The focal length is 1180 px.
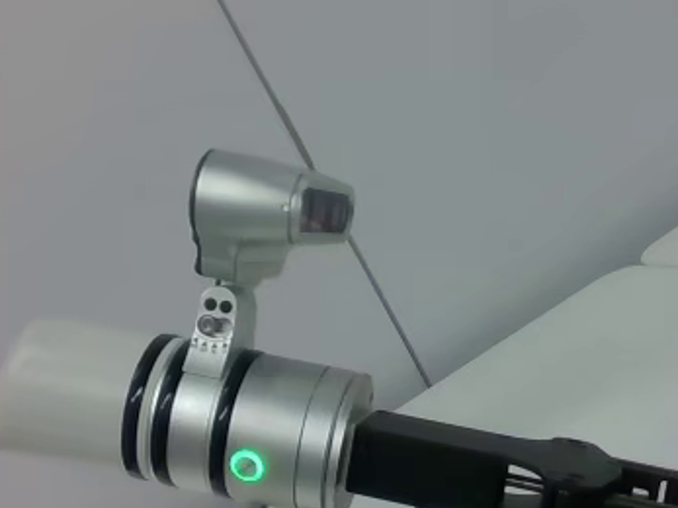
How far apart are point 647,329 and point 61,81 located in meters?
0.414

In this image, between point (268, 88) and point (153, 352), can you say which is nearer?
point (153, 352)

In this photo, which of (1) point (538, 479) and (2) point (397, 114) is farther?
(2) point (397, 114)

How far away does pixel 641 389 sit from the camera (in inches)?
26.44

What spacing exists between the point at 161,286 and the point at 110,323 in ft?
0.140

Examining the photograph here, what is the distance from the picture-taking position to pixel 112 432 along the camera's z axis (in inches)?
17.62

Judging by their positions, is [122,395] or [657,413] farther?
[657,413]

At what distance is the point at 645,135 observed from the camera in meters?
0.925

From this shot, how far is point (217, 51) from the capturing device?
0.824m

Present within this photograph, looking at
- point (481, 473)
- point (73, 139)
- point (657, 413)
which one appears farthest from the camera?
point (73, 139)

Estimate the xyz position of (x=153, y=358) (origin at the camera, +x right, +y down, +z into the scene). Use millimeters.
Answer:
(-71, 40, 455)

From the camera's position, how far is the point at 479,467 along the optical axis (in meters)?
0.433

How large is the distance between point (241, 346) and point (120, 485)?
40.0 centimetres

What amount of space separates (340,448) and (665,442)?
0.770 ft

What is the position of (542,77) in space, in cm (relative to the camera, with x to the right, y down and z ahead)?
(15.4, -13.4, 89.6)

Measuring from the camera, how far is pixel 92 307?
0.816 m

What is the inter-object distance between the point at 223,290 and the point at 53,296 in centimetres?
37.5

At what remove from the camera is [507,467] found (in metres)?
0.432

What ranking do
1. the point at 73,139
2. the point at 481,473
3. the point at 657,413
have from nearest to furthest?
1. the point at 481,473
2. the point at 657,413
3. the point at 73,139

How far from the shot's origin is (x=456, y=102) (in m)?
0.879

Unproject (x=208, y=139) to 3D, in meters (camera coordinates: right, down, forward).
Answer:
(-0.090, -0.079, 0.828)

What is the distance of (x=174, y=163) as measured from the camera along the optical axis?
2.699 ft

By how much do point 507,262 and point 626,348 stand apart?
0.178 m
